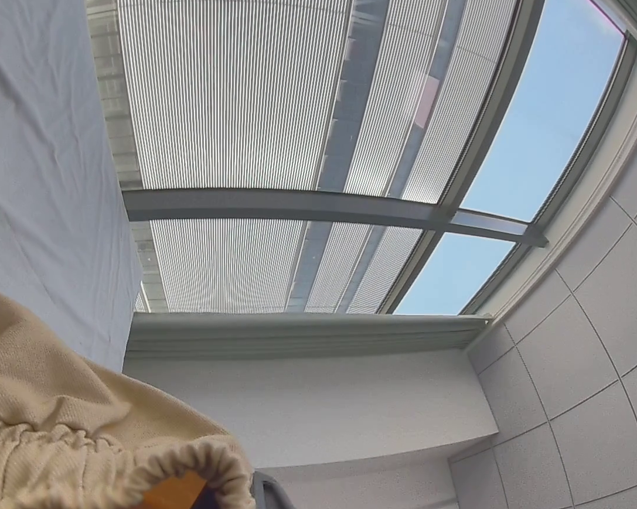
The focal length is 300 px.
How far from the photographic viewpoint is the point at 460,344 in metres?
2.572

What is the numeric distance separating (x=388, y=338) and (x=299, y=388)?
2.430ft

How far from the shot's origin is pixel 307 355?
2.096m

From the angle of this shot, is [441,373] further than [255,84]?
Yes

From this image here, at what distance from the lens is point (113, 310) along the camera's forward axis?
3.042 feet

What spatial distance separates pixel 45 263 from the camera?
50.1 cm

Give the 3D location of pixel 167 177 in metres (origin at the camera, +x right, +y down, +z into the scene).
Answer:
(-0.648, -0.369, 1.243)

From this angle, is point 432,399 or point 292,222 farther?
point 432,399

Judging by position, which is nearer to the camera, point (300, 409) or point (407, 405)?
point (300, 409)

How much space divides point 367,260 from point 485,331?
4.592 feet

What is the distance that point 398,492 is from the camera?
2181 millimetres

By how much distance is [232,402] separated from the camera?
171.5cm

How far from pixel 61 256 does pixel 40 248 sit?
9.7cm

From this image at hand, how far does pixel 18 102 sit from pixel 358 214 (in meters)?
1.344

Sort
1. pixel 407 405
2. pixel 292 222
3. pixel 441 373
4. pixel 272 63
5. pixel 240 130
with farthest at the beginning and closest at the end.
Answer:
1. pixel 441 373
2. pixel 407 405
3. pixel 292 222
4. pixel 240 130
5. pixel 272 63

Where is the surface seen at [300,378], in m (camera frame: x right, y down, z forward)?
(-0.097, 0.842, 1.988)

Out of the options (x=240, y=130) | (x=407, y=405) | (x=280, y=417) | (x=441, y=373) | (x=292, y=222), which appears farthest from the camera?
(x=441, y=373)

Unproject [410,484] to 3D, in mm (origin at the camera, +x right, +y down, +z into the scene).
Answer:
(948, 1963, 2255)

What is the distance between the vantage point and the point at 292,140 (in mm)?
1303

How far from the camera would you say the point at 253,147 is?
4.186 feet

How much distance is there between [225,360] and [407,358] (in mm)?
1448

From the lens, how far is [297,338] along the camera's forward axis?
1.920 m

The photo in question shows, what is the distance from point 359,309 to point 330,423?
796 millimetres
